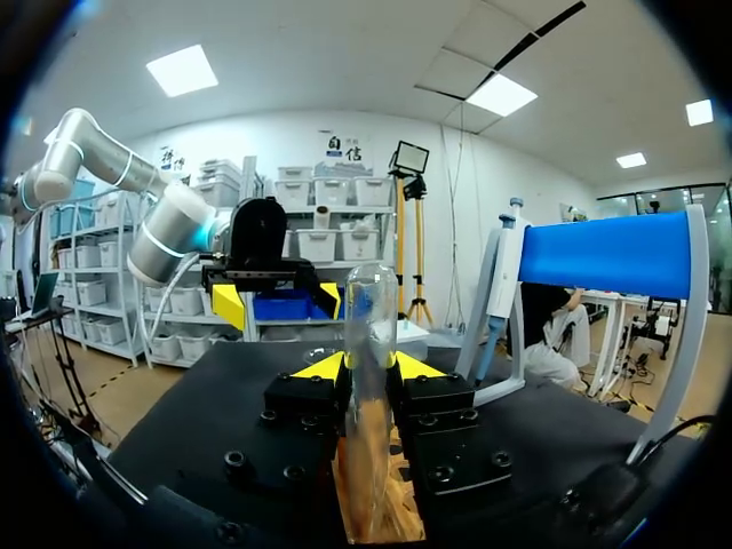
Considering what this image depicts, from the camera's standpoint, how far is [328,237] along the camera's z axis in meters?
1.689

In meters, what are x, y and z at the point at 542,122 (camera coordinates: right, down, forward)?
(2.143, -1.804, 2.024)

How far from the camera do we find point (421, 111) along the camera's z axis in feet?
7.511

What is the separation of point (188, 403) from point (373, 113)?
9.487 ft

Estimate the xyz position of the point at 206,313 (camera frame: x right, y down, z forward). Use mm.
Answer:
(-1306, 368, 1569)

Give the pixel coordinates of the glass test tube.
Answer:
[368,310]

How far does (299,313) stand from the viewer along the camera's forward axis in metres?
1.695

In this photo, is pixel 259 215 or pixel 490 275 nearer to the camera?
pixel 259 215

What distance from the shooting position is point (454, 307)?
2593 mm

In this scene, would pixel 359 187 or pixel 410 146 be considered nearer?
pixel 410 146

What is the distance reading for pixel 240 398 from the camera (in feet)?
1.060

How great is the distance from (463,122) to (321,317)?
8.929 ft

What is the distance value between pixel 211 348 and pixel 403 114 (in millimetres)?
2849

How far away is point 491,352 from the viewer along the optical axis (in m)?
0.243

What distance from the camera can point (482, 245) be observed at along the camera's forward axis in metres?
2.673

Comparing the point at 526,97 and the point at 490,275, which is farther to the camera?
the point at 526,97

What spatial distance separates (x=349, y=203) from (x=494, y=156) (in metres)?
2.282

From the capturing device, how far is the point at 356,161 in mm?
2326
